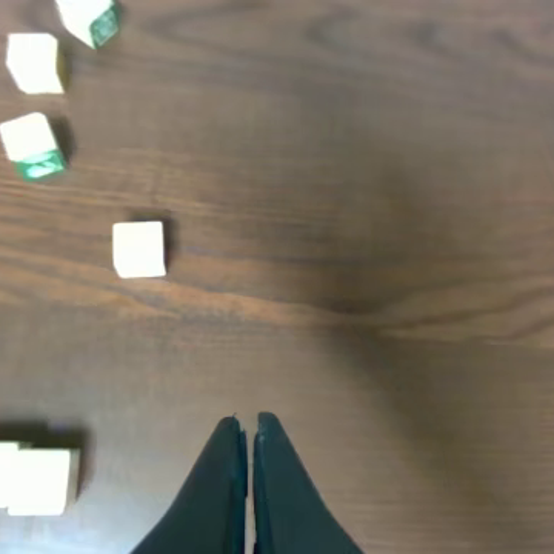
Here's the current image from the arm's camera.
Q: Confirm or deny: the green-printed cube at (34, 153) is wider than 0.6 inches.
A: yes
